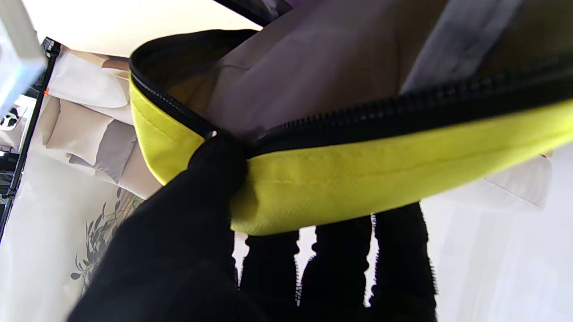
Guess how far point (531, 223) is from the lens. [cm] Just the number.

43.3

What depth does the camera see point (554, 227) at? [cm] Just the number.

42.2

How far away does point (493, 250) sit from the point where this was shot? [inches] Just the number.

17.3

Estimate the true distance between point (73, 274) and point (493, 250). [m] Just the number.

1.083

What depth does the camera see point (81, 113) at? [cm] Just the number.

88.0

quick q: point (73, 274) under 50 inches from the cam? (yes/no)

Yes.

